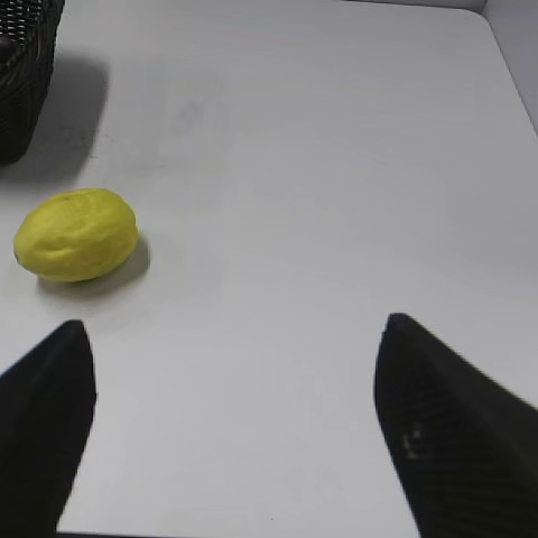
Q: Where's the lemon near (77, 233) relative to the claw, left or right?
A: Left
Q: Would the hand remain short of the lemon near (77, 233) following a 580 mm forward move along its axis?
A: No
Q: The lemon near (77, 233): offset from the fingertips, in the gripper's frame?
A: 101 mm left / 66 mm down / 234 mm forward
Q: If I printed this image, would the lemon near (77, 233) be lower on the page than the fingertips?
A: No
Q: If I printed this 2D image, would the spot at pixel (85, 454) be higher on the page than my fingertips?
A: No
